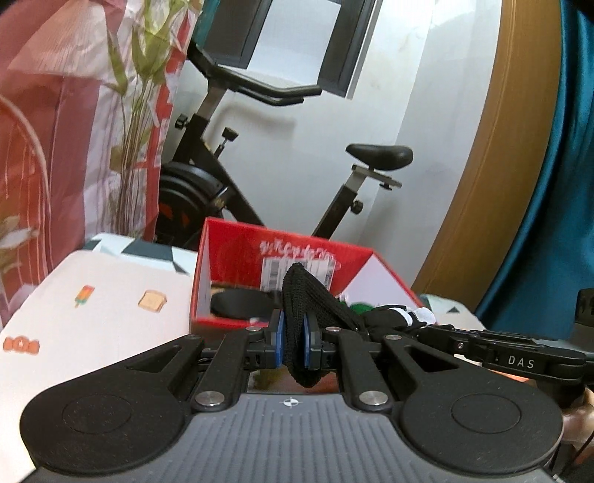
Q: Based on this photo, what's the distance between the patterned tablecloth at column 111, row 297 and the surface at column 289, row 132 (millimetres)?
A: It comes to 979mm.
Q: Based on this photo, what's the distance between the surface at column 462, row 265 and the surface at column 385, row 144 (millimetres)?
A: It comes to 674mm.
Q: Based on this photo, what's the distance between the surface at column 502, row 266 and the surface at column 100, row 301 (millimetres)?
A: It comes to 1136mm.
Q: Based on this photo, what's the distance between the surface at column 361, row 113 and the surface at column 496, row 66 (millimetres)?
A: It comes to 650mm.
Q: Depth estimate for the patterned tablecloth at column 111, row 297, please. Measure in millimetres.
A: I'd say 354mm.
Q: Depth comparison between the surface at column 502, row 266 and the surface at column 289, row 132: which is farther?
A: My answer is the surface at column 289, row 132.
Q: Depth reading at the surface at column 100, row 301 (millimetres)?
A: 336mm from the camera.
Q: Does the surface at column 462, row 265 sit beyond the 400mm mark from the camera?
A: Yes.
